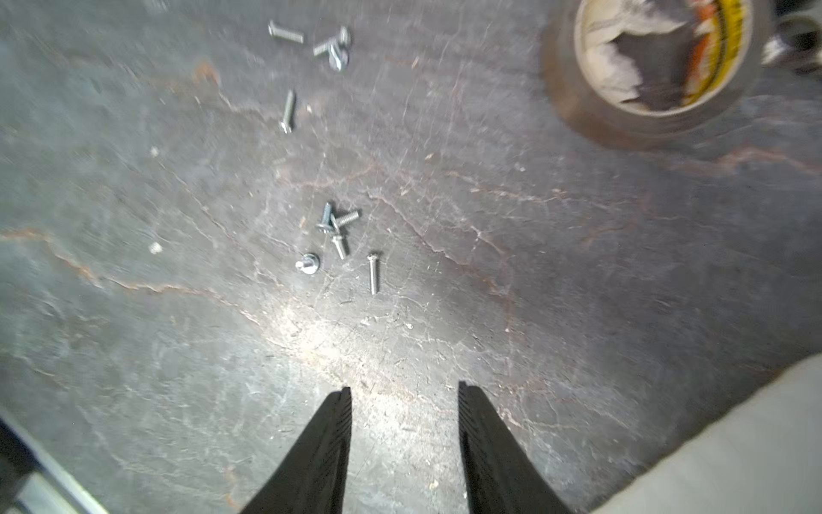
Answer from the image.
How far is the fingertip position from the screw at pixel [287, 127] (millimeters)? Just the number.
163
